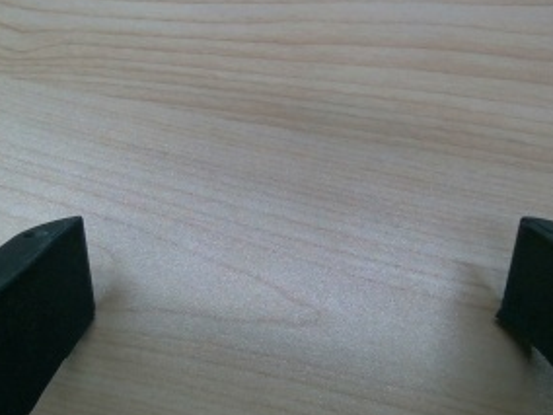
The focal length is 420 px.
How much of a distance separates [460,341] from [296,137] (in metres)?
0.065

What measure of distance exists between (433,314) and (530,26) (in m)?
0.106

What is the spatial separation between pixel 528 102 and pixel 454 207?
0.045 meters

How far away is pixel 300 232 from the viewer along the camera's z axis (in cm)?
10.6

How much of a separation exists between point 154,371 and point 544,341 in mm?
77

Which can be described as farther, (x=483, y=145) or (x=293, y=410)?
(x=483, y=145)

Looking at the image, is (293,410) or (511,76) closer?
(293,410)

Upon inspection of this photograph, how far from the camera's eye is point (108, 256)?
102mm

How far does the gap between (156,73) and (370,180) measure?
7.2 cm

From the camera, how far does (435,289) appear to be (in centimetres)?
10.1

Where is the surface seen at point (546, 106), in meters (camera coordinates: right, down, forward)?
(0.079, -0.030, 0.126)

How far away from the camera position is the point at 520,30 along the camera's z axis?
140 millimetres

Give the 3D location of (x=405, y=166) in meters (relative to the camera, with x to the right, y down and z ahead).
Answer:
(0.035, -0.011, 0.116)

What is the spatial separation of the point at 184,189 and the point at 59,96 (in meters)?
0.051

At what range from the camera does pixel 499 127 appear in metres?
0.122

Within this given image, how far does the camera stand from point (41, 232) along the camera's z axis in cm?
7.3

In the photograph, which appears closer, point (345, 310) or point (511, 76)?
point (345, 310)

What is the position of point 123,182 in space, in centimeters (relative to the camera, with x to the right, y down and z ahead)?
(-4.1, -0.7, 11.1)

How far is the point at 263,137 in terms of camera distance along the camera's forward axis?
119mm

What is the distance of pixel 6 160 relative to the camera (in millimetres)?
113

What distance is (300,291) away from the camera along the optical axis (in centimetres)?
10.0

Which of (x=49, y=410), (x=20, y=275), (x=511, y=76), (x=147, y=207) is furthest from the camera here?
(x=511, y=76)

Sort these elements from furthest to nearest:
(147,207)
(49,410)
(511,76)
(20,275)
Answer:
(511,76) > (147,207) > (49,410) > (20,275)
